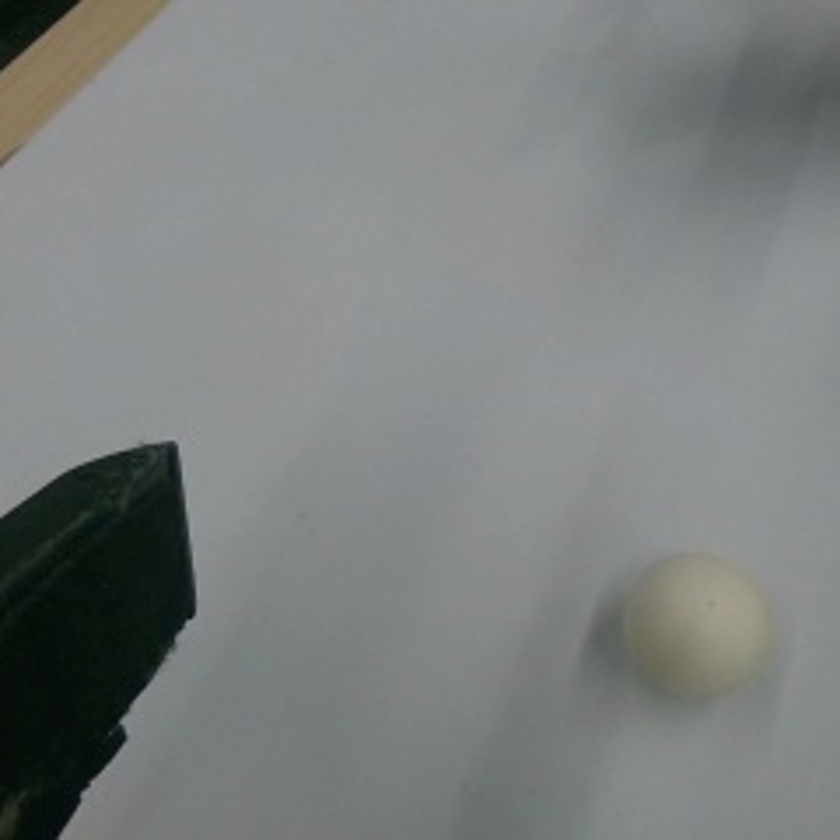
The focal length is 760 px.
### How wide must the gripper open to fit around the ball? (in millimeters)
roughly 38mm

